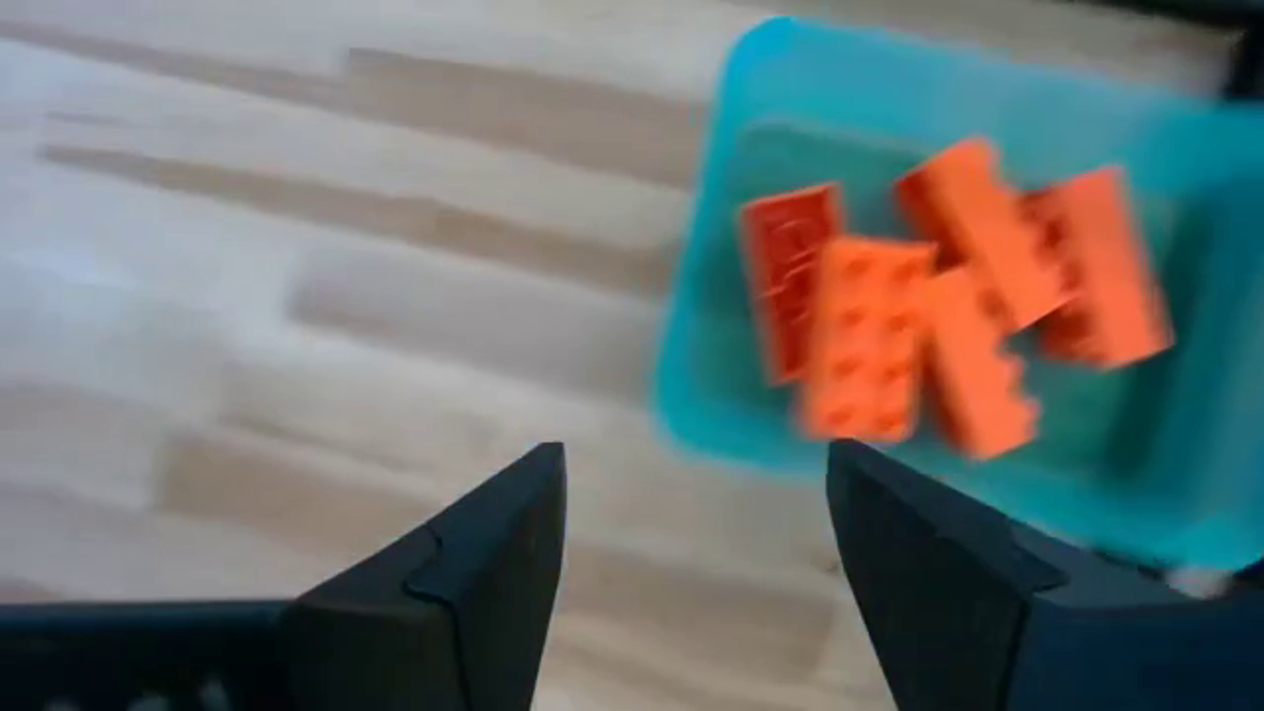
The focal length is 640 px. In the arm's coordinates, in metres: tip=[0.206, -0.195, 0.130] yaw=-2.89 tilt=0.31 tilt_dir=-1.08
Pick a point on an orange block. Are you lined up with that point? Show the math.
Orange block: pixel (866, 338)
Where the gripper would land: (699, 380)
Offset right in the picture ≈ 0.054 m
Offset up in the picture ≈ 0.018 m
Picture right, in the arm's axes = (cos(yaw), sin(yaw)) = (cos(-2.89), sin(-2.89)) = (-0.969, -0.249)
Picture up, in the arm's axes = (-sin(yaw), cos(yaw)) = (0.249, -0.969)
Move = offset right · picture right + offset up · picture up = 0.054 · (-0.969, -0.249) + 0.018 · (0.249, -0.969) = (-0.048, -0.031) m
Target = tip + move = (0.206, -0.195) + (-0.048, -0.031) = (0.158, -0.226) m
Distance to move = √((-0.048)² + (-0.031)²) = 0.057 m
Lined up (within 0.02 m)? 0.057 ≥ 0.02, so no
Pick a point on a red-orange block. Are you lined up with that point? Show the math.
Red-orange block: pixel (792, 220)
Where the gripper would land: (699, 380)
Offset right in the picture ≈ 0.032 m
Offset up in the picture ≈ 0.059 m
Picture right, in the arm's axes = (cos(yaw), sin(yaw)) = (cos(-2.89), sin(-2.89)) = (-0.969, -0.249)
Picture up, in the arm's axes = (-sin(yaw), cos(yaw)) = (0.249, -0.969)
Move = offset right · picture right + offset up · picture up = 0.032 · (-0.969, -0.249) + 0.059 · (0.249, -0.969) = (-0.016, -0.065) m
Target = tip + move = (0.206, -0.195) + (-0.016, -0.065) = (0.190, -0.260) m
Distance to move = √((-0.016)² + (-0.065)²) = 0.067 m
Lined up (within 0.02 m)? 0.067 ≥ 0.02, so no
